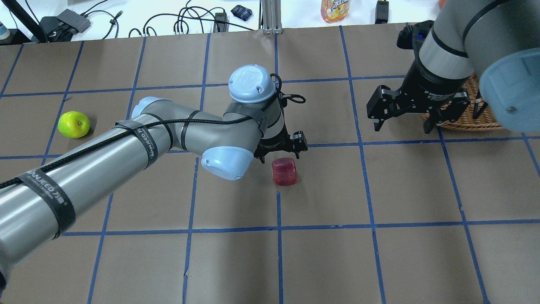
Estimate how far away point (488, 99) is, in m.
0.275
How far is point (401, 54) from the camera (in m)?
0.997
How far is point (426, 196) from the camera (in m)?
0.799
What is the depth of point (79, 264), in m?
0.771
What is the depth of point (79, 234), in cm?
80.5
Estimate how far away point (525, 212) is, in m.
0.769
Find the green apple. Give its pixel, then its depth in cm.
(73, 125), 87.4 cm
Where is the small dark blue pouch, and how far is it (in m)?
(244, 13), 1.202 m
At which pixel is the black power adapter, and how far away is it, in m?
(382, 7), 1.174 m
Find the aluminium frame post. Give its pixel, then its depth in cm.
(271, 9), 97.2 cm
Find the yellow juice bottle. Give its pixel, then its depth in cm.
(332, 11), 113.9 cm
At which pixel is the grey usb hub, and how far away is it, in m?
(76, 21), 1.226 m
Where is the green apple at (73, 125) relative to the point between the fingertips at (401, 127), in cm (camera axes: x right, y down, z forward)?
-83.2, -3.3, 31.6
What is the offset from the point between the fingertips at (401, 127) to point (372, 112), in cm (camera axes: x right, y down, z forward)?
-7.3, -2.1, -5.3
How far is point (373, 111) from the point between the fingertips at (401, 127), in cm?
9.4
